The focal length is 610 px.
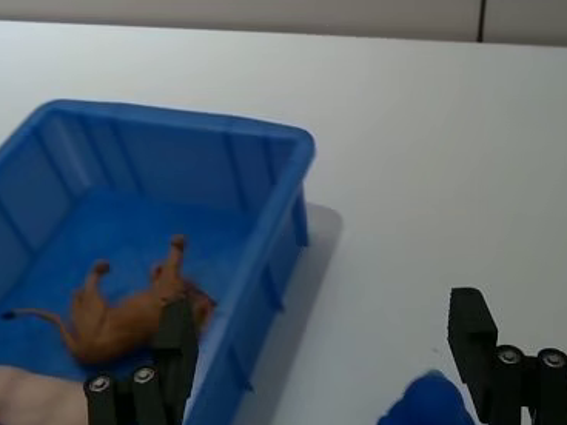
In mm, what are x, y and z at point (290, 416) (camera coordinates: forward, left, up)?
(300, -4, -97)

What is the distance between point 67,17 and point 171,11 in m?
0.12

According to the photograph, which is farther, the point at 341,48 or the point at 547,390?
the point at 341,48

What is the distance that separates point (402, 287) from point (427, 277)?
15 millimetres

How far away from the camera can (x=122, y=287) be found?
1.179 ft

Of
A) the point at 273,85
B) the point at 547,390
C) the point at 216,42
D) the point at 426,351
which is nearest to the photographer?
the point at 547,390

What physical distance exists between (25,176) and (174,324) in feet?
0.78

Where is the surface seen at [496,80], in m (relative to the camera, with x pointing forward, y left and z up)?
(0.451, -0.163, 0.100)

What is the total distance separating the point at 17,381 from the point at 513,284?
25.5cm

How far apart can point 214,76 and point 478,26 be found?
22.4cm

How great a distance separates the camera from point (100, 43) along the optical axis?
0.55m

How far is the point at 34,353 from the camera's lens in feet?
1.09

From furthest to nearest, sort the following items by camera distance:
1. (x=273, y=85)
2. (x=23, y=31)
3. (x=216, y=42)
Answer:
(x=23, y=31), (x=216, y=42), (x=273, y=85)

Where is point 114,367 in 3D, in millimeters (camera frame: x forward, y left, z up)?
(320, 86, -79)

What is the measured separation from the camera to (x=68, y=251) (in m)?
0.38

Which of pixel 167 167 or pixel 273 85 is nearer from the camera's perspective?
pixel 167 167

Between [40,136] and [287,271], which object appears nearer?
[287,271]

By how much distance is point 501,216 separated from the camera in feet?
1.20

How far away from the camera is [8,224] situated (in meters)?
0.35

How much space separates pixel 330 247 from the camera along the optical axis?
1.199 ft

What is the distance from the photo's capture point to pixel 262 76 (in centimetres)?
48.9

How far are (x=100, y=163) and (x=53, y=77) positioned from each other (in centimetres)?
17.3

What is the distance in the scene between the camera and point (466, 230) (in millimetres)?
362
